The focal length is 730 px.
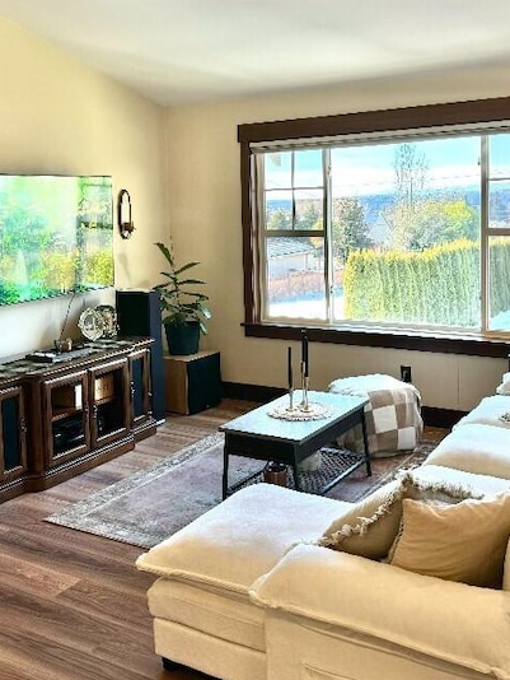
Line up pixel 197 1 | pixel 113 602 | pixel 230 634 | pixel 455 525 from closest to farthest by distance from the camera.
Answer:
pixel 455 525, pixel 230 634, pixel 113 602, pixel 197 1

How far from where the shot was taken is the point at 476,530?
6.22 feet

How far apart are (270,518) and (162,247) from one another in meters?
3.71

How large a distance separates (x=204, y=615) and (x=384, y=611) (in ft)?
2.43

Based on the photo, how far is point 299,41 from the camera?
174 inches

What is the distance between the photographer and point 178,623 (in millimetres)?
2467

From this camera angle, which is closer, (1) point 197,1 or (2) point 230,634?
(2) point 230,634

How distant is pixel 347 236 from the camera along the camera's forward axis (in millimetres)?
5559

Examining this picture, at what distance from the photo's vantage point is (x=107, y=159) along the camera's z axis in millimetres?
5420

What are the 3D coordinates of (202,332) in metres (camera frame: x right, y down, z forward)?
(-0.42, -0.06, 5.93)

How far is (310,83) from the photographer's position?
5.24 m

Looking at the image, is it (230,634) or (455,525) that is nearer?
(455,525)

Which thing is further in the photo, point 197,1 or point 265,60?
point 265,60

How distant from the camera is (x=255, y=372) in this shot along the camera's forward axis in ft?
19.8

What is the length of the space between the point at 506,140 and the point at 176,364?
9.49 ft

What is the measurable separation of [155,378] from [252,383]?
104 cm

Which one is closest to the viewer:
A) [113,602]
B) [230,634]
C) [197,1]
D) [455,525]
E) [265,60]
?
[455,525]

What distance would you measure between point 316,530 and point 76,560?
4.33 feet

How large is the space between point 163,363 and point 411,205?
215 centimetres

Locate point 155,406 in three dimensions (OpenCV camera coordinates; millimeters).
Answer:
(-718, 473, 5344)

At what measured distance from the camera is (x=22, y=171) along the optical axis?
4.67 m

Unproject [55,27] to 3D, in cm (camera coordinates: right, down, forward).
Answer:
(-129, -201, 449)

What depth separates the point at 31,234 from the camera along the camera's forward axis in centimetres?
445
